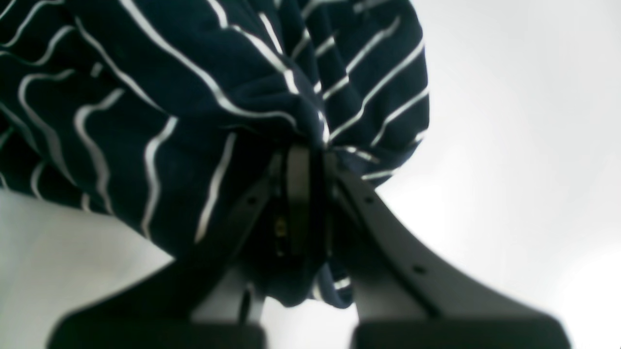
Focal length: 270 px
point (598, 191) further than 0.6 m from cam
No.
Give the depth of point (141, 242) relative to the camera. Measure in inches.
7.2 in.
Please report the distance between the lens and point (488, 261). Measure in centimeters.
25.3 cm.
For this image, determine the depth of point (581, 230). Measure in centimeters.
27.6 cm.
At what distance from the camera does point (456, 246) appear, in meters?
0.248 m.
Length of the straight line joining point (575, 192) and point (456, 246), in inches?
5.9 in.
